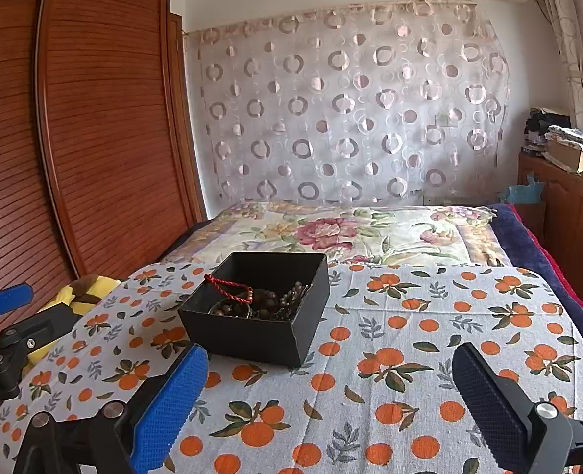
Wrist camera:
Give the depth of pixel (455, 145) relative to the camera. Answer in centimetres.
181.0
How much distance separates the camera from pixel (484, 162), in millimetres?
1771
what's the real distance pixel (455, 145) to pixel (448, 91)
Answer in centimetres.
39.1
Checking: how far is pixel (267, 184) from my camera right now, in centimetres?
232.3
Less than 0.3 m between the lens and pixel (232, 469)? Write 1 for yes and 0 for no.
1
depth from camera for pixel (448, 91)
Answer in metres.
1.682
